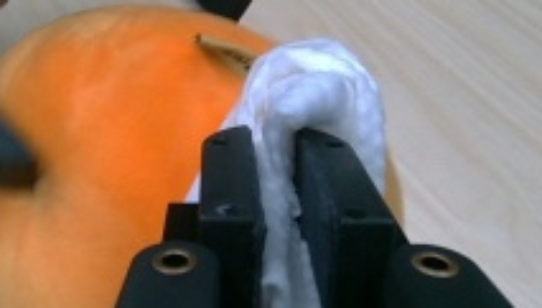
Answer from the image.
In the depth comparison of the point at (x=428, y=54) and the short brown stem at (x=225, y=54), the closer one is the short brown stem at (x=225, y=54).
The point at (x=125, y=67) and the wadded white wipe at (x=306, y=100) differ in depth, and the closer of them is the wadded white wipe at (x=306, y=100).
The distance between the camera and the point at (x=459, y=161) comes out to 25.2 centimeters.
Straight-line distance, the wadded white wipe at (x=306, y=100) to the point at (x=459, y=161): 17.4 centimeters.
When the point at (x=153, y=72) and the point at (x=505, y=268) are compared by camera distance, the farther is the point at (x=505, y=268).
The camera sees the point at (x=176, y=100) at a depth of 11.0 centimeters.
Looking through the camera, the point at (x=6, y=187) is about 10.2 centimeters away.
